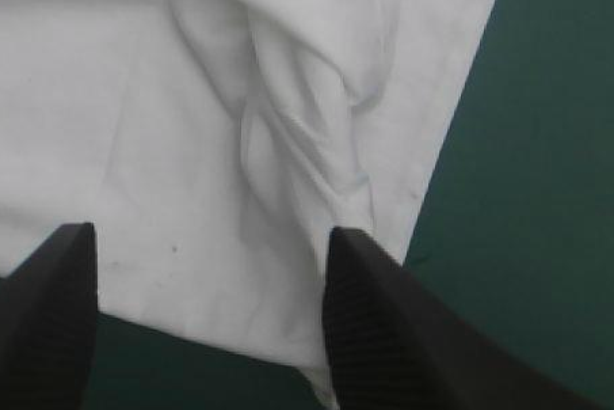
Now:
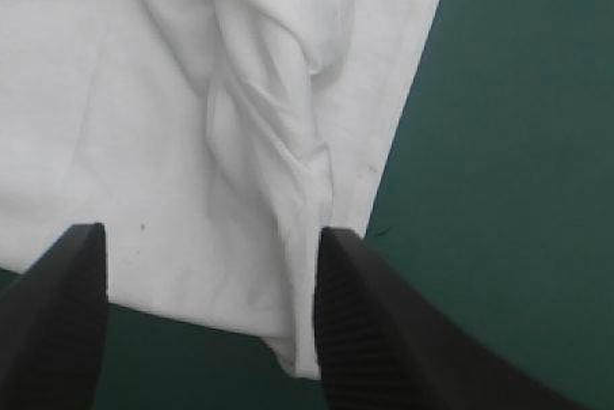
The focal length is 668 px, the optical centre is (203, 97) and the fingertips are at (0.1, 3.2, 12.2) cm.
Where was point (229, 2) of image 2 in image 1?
[266, 29]
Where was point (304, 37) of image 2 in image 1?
[344, 68]
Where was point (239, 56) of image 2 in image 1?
[275, 85]
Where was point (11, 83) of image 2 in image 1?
[40, 103]
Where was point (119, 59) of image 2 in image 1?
[152, 80]
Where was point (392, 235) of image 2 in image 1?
[434, 261]
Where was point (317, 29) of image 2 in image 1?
[359, 59]
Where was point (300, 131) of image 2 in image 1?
[339, 165]
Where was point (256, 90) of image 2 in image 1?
[294, 121]
